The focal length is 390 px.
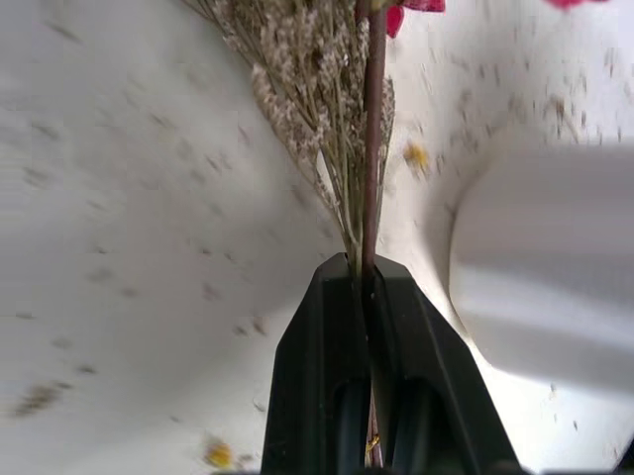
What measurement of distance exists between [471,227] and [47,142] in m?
0.119

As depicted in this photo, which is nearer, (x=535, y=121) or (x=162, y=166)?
(x=162, y=166)

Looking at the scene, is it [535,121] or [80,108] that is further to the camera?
[535,121]

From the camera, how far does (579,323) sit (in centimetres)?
9.5

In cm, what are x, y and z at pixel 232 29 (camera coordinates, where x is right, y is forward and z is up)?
(-1.8, 8.4, 4.7)

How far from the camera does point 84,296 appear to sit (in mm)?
86

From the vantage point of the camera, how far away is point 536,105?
0.158 m

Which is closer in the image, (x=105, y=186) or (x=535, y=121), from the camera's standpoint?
(x=105, y=186)

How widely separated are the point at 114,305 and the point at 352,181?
6.1cm

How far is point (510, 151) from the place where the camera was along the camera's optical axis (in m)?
0.152

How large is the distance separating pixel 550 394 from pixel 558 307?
10.1cm

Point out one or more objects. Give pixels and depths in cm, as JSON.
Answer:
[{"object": "cone vase", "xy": [541, 267], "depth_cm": 10.2}, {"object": "stems", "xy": [368, 199], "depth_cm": 8.2}]

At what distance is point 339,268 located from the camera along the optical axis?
0.091m

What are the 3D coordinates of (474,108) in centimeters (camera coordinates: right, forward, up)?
(5.8, 14.1, 4.9)

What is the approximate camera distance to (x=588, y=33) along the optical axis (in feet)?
0.565

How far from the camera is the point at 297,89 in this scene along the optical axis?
0.262ft

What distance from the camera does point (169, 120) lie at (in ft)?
0.298

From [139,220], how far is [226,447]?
0.064 m
